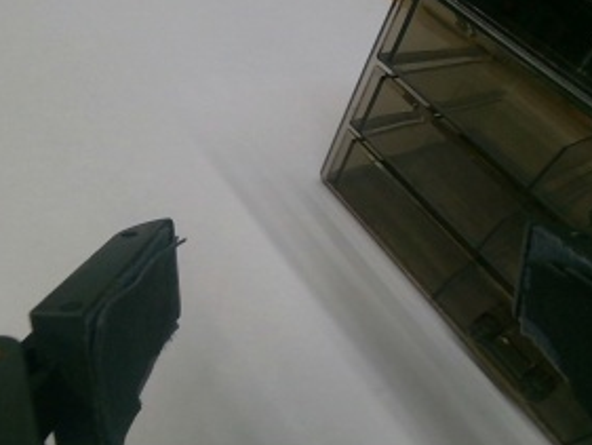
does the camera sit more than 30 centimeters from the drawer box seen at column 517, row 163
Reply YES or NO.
NO
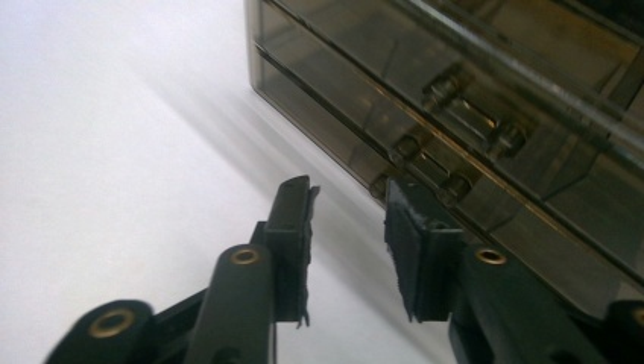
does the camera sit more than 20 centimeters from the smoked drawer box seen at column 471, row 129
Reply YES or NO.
NO
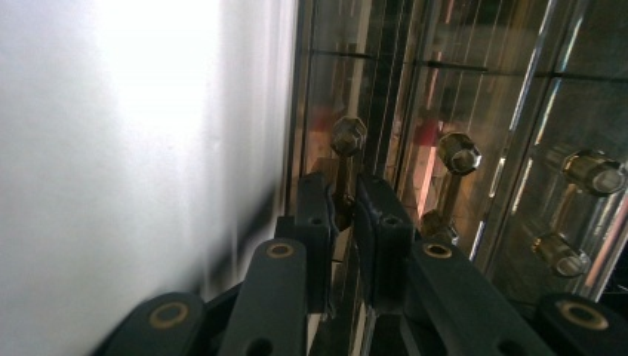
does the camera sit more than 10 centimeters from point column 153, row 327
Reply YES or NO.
NO
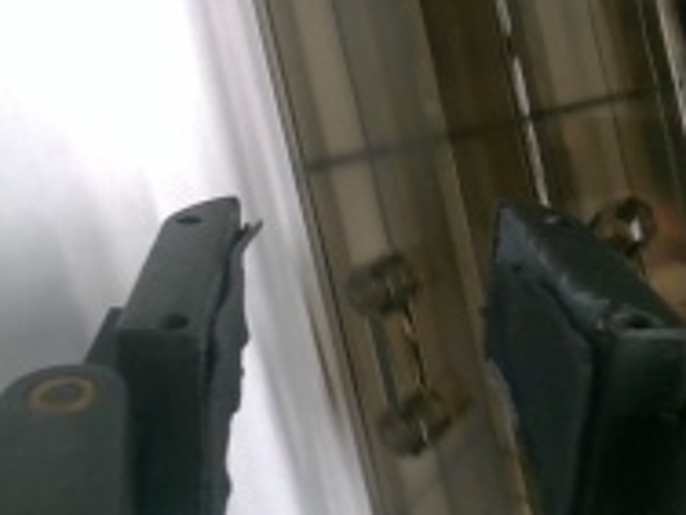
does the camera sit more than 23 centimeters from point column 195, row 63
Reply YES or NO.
NO
